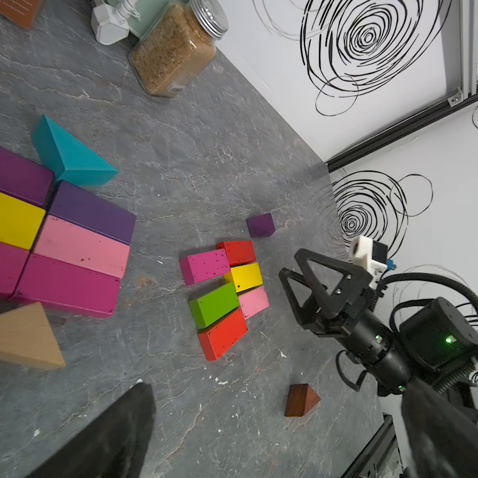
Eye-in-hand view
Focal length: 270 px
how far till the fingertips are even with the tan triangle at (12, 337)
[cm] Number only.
4.7
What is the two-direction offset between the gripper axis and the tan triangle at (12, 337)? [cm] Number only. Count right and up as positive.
-14.6, -2.3
